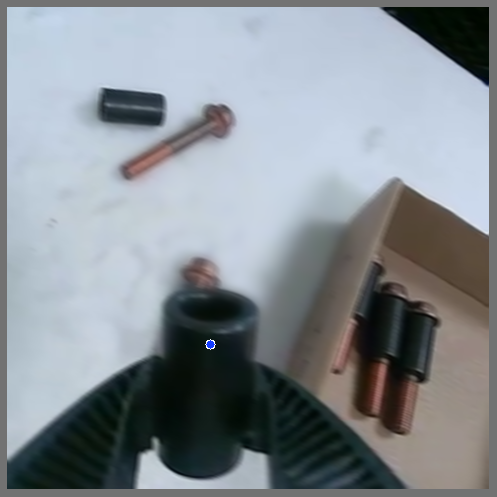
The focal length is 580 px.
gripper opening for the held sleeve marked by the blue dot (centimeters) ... 2.3
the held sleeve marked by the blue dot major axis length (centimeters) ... 4.3
